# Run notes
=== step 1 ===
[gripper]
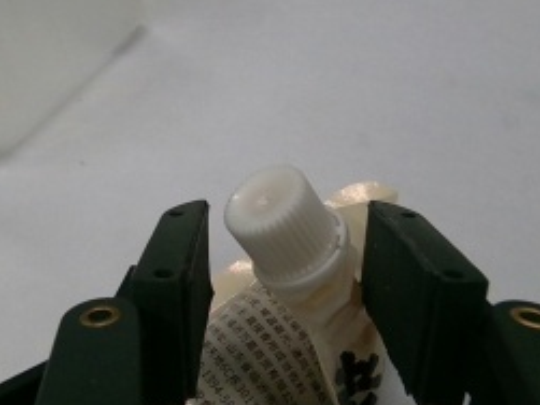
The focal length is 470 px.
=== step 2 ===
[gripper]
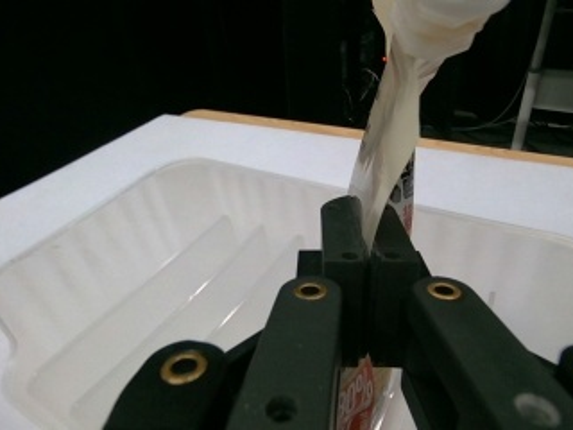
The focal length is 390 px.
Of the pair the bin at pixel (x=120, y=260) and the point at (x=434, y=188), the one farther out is the point at (x=434, y=188).
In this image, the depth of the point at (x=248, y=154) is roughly 43.7 centimetres.
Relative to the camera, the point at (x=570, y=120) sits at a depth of 151.9 centimetres.
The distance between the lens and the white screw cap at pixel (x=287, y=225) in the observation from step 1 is 8.6 centimetres.
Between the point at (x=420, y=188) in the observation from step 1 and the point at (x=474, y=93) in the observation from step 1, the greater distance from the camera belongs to the point at (x=474, y=93) in the observation from step 1.
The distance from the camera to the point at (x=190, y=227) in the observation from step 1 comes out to 8.8 centimetres.
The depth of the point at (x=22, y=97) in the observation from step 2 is 101.2 centimetres.
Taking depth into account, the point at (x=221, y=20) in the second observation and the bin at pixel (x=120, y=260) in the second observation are 130.4 centimetres apart.
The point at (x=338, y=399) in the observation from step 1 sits 8.9 centimetres from the camera.
